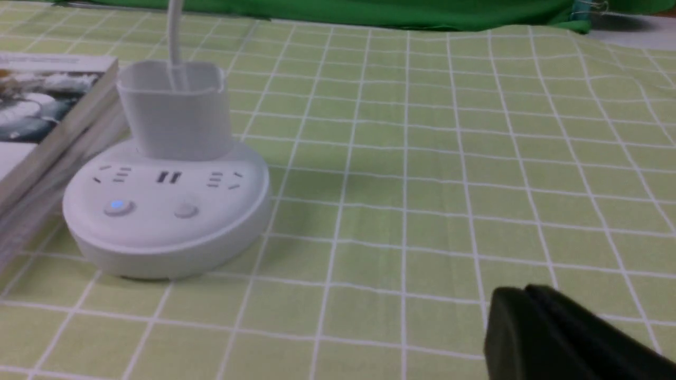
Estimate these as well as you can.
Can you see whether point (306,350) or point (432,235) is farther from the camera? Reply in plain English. Point (432,235) is deeper.
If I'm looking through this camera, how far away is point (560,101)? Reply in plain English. It's roughly 490 millimetres from the lens.
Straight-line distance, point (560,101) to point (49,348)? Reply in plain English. Approximately 478 millimetres.
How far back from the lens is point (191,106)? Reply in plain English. 316 millimetres from the camera.
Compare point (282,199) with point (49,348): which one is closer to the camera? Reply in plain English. It looks like point (49,348) is nearer.
